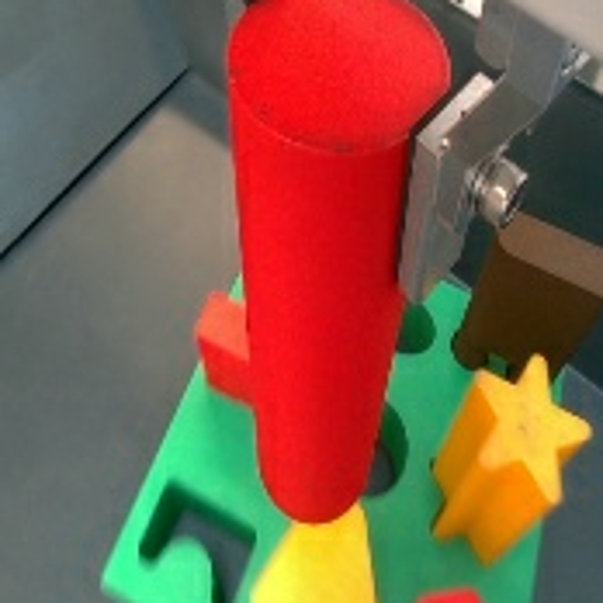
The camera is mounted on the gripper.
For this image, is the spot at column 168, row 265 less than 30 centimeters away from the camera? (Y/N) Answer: N
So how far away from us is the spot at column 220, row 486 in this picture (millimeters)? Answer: Approximately 333 millimeters.
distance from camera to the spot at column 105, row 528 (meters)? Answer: I'd estimate 0.372 meters.
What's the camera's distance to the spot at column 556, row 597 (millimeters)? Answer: Approximately 352 millimeters.
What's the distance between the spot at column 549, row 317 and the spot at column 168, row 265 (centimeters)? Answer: approx 29.7 centimeters
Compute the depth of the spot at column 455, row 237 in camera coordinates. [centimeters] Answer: That's 13.0 centimeters.
